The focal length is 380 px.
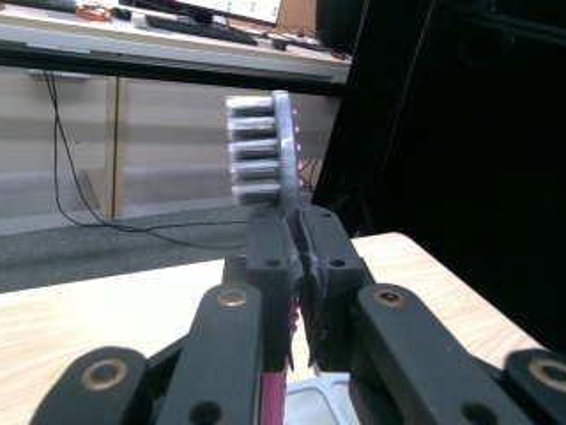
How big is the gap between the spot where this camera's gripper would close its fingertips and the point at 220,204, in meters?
1.83

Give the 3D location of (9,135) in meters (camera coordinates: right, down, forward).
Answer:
(-0.872, -0.246, 1.145)

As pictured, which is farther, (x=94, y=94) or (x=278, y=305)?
(x=94, y=94)

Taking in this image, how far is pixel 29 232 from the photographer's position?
53.92 inches

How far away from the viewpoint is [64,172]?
1.34m

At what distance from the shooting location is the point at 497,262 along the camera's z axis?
4.254ft

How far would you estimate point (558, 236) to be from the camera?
3.791ft

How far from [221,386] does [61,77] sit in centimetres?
136.4

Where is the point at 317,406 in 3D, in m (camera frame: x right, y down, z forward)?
(0.023, 0.132, 0.262)

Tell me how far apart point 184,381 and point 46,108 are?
138.6 centimetres

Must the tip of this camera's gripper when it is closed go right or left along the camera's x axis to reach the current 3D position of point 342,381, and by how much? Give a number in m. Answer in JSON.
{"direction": "right", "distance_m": 0.038}

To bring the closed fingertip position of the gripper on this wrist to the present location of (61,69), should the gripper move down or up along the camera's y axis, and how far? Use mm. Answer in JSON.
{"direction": "up", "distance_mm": 323}

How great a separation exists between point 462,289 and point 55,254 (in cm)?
130.8

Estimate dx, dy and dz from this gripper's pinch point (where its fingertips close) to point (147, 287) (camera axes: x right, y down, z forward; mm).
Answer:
(-158, 81, 318)

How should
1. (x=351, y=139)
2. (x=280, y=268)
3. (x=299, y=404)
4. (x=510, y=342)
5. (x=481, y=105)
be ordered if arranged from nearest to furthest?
(x=280, y=268), (x=299, y=404), (x=510, y=342), (x=481, y=105), (x=351, y=139)

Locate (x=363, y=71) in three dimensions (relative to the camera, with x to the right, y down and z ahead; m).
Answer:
(0.281, -0.497, 1.375)

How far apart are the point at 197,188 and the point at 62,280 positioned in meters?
0.81

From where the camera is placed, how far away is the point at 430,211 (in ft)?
4.83

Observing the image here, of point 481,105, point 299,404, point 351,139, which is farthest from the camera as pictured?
point 351,139

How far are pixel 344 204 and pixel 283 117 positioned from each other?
159.2cm

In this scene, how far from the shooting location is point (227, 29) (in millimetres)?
1634

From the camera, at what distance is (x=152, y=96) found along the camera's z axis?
1.35m

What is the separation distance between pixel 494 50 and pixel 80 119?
4.484 ft

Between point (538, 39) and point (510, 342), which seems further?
point (538, 39)

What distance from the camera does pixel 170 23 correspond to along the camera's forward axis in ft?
4.62

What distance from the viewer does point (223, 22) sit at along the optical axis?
176.3 cm
